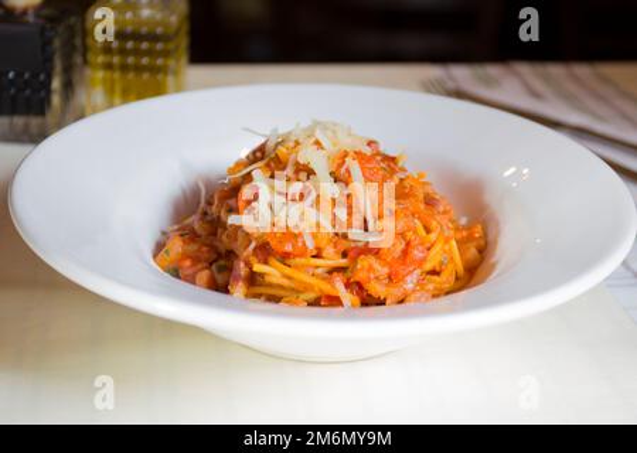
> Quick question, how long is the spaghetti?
~13.5 cm
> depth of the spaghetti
~62.5 cm
